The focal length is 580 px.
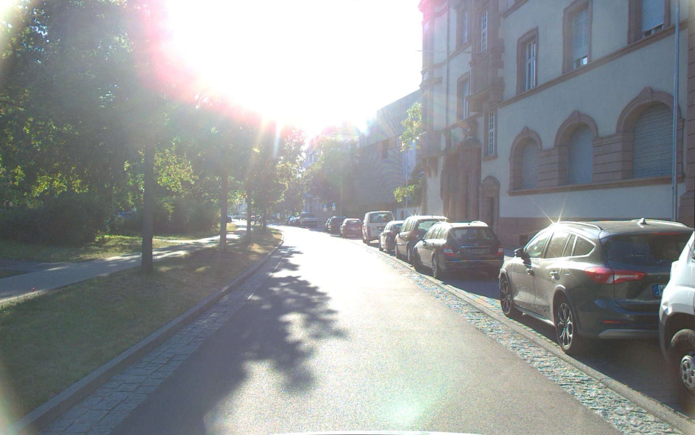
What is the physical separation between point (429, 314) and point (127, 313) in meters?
4.61

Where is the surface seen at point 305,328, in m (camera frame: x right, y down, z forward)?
(-0.65, 1.50, 8.01)

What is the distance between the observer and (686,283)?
495cm

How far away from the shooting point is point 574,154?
22790 mm

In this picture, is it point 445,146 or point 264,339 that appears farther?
point 445,146

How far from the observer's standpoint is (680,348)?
5.00 meters

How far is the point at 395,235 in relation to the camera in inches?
1022

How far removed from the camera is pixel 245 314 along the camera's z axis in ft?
30.1

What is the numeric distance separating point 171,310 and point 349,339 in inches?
129

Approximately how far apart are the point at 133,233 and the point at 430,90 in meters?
20.0

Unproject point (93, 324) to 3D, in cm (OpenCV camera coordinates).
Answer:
(-336, 136, 758)

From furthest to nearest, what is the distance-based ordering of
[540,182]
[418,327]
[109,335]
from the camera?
[540,182], [418,327], [109,335]

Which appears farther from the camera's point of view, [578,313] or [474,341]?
[474,341]

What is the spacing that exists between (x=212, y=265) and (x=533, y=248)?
31.2 ft

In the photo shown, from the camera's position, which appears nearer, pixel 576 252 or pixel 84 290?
pixel 576 252

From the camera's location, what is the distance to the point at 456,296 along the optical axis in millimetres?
12241

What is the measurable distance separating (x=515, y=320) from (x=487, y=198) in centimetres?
2176

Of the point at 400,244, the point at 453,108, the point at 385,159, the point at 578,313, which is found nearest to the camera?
the point at 578,313

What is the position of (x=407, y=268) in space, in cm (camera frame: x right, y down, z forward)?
(177, 168, 1904)

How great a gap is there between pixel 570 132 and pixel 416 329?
17.2 m

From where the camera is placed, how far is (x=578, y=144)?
22.5 meters

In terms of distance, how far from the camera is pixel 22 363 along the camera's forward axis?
5.62 meters

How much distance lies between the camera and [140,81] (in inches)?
486
